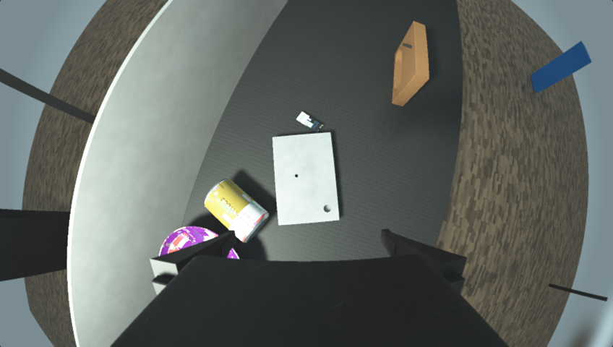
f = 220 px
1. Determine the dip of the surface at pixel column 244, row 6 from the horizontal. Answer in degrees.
90 degrees
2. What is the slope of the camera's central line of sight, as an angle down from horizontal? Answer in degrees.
83 degrees
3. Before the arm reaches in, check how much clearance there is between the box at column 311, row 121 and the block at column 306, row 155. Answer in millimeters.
5 millimeters
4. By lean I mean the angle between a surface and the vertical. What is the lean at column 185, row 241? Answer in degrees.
41 degrees
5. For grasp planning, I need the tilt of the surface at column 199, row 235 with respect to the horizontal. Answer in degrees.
50 degrees
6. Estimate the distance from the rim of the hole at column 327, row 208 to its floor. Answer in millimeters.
12 millimeters
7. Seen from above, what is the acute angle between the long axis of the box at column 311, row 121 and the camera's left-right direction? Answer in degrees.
35 degrees
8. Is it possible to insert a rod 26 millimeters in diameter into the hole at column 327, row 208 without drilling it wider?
nope
